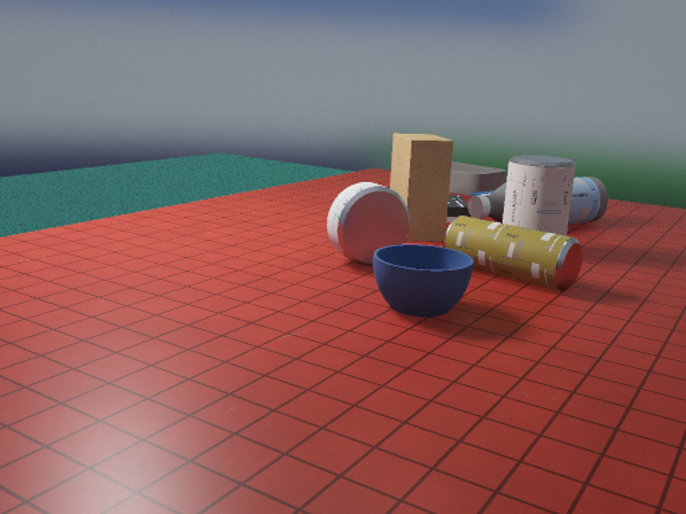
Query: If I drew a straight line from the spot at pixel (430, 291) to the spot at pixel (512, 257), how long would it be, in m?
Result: about 0.153 metres
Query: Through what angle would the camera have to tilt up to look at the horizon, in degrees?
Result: about 15 deg
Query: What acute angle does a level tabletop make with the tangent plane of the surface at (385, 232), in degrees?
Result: about 90 deg
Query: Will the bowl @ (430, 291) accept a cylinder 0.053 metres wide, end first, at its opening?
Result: yes
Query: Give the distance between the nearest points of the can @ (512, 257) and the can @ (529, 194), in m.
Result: about 0.056 metres
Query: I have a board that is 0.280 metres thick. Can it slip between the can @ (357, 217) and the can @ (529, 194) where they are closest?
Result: no
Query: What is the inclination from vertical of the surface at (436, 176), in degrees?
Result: about 0 deg
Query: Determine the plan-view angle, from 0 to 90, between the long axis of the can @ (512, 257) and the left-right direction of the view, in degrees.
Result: about 42 deg
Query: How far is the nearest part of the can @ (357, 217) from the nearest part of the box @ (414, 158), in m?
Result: about 0.073 metres
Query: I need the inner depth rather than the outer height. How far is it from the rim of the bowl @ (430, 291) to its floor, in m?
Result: about 0.043 metres
